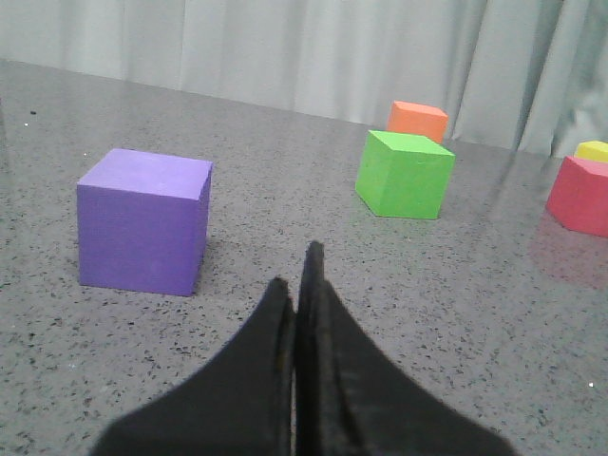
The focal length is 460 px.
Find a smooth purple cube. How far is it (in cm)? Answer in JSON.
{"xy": [143, 222], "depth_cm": 23.9}
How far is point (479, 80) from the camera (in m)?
0.71
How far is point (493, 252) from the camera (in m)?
0.38
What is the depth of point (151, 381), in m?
0.20
